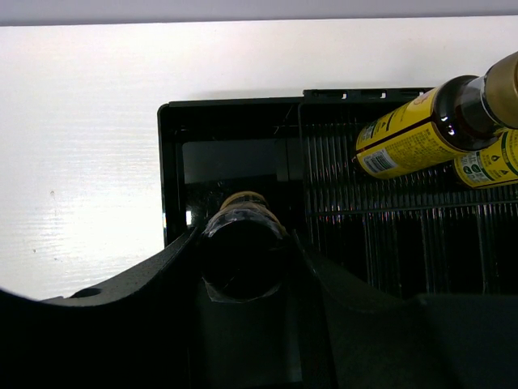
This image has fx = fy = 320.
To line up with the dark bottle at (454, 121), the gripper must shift right.
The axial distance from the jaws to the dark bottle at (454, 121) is 3.8 cm.
